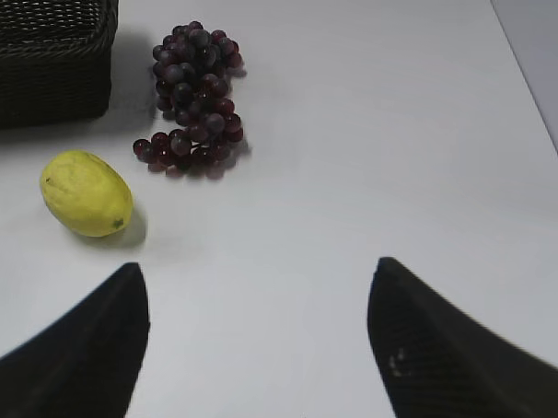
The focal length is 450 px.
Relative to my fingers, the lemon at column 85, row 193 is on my left.
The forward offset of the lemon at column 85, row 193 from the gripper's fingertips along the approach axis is 23.8 cm.
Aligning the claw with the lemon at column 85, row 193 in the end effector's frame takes 13.7 cm to the left and 6.9 cm down.
